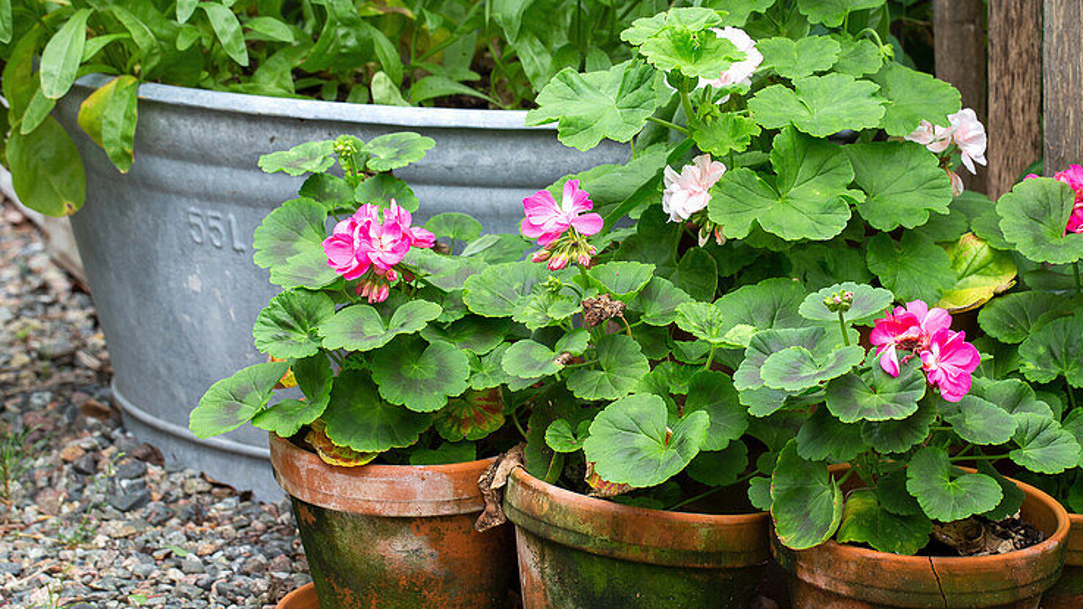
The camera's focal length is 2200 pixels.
distance the galvanized metal tub located at (212, 225) and the spot at pixel (322, 470)
[m] Round it. -> The galvanized metal tub located at (212, 225) and the spot at pixel (322, 470) are 0.4 m apart.
Depth estimate for the galvanized metal tub located at (212, 225), please. [m] Round it. -> The estimated depth of the galvanized metal tub located at (212, 225) from the camera is 2.1 m.
Estimate depth: the spot at pixel (239, 584). [m] Round it. -> The spot at pixel (239, 584) appears at a camera distance of 2.0 m.
Is the spot at pixel (913, 540) nearer than 3 m to the camera or not? (yes/no) -> Yes
How far is the spot at pixel (322, 470) from where the picture was taken? [m] Round it. -> The estimated depth of the spot at pixel (322, 470) from the camera is 1.8 m.
What's the range from the camera to the spot at pixel (771, 116)? [m] Round it. -> From the lens, the spot at pixel (771, 116) is about 1.7 m away.
